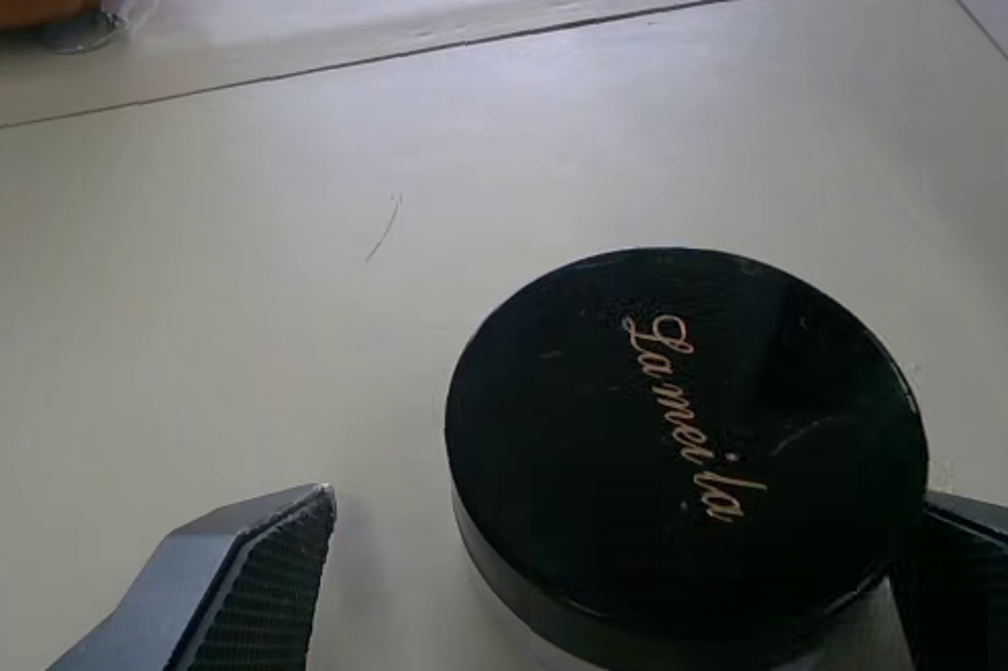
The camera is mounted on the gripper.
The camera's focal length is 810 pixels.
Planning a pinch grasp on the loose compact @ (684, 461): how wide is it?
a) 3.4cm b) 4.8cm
b
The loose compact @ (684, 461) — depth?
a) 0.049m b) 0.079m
b
